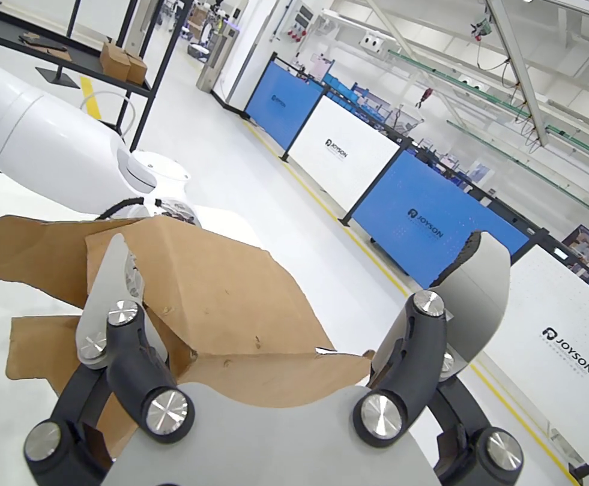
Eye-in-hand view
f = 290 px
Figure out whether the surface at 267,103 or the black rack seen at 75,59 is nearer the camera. black rack seen at 75,59
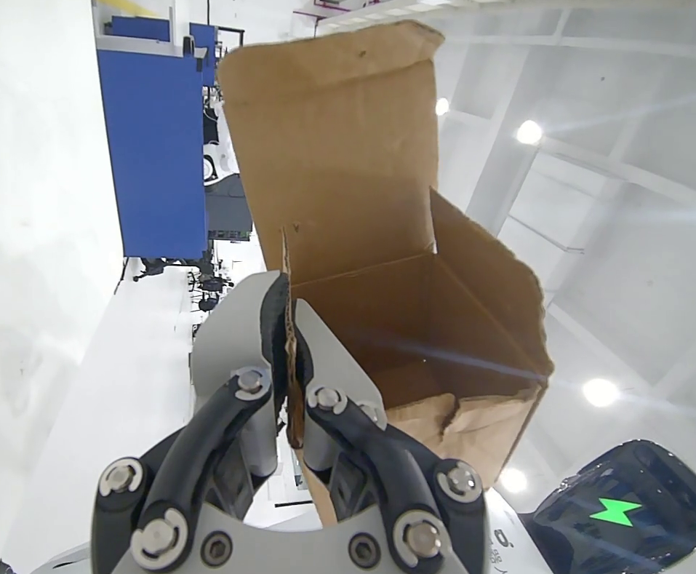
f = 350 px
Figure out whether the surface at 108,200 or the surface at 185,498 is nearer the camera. surface at 185,498
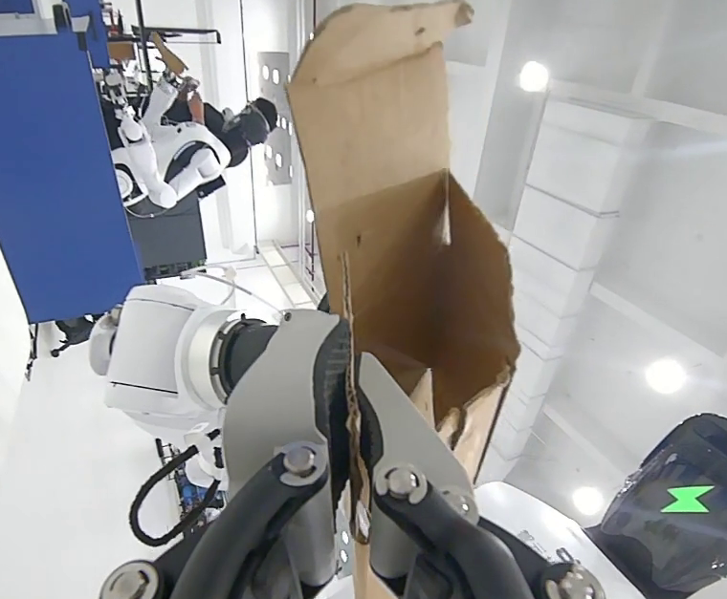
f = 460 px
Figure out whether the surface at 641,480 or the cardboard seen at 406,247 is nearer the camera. cardboard seen at 406,247
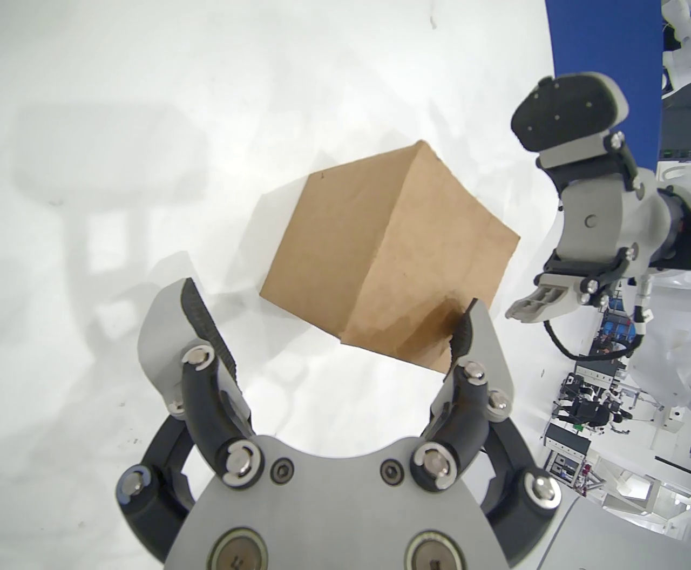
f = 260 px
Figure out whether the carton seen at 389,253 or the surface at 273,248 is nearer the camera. carton seen at 389,253
